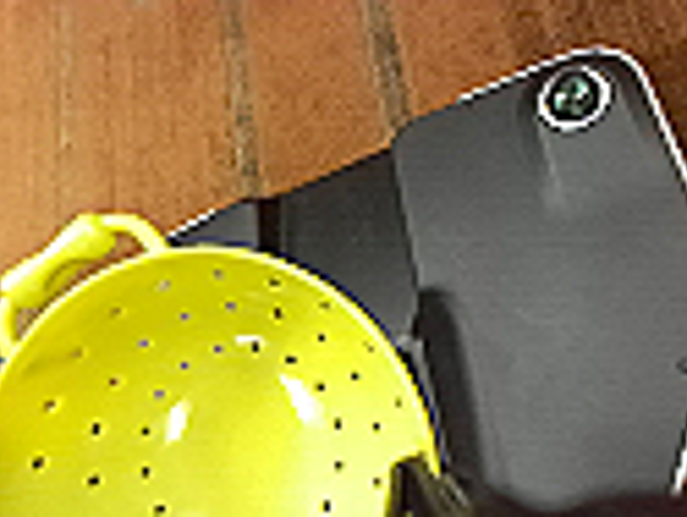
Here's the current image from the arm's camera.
the yellow-green colander bowl at 195,404 depth value (cm) ... 16.6
direct distance the point at 480,387–the yellow-green colander bowl at 195,404 (cm) ... 30.2
depth at the point at 145,178 (cm) ... 110.5
the point at 634,118 z distance from camera (cm) ... 40.6
the point at 497,123 distance from the point at 24,393 (cm) ... 43.0
the point at 497,123 depth from viewpoint (cm) ... 46.4
the point at 513,162 → the point at 579,228 length (cm) ... 8.4
closer to viewer the point at 24,393 vs the point at 513,162 ... point at 24,393
